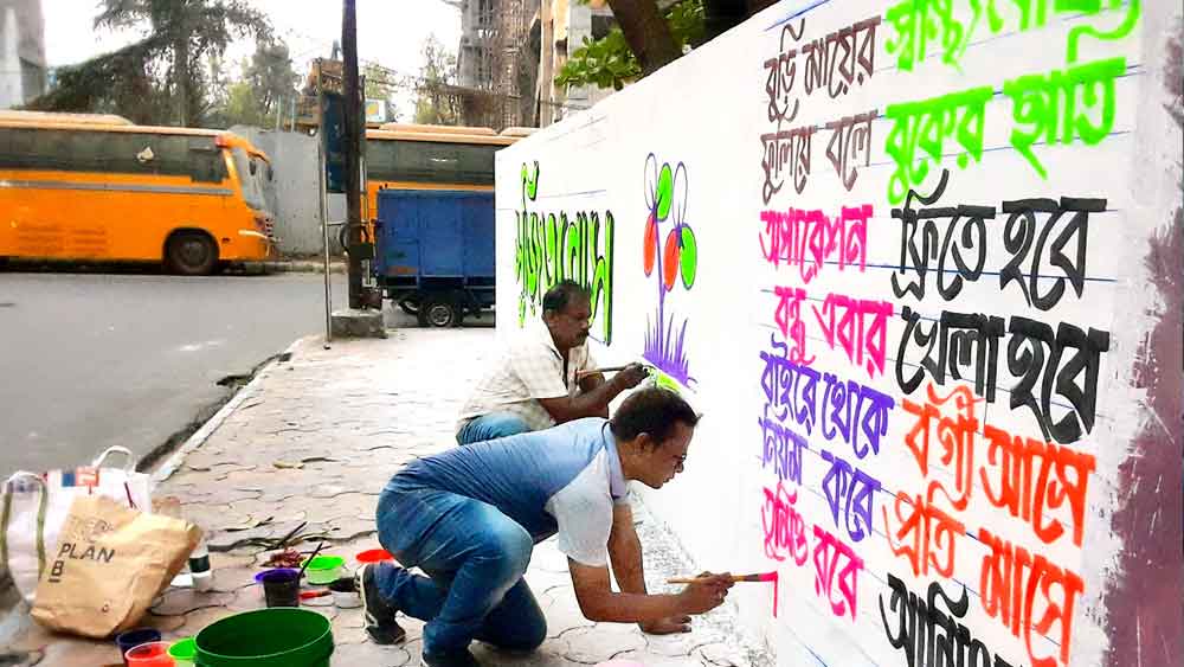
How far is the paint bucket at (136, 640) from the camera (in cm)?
309.6
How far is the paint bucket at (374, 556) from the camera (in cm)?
383.0
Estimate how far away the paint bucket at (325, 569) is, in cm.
371.3
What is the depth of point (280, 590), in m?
3.404
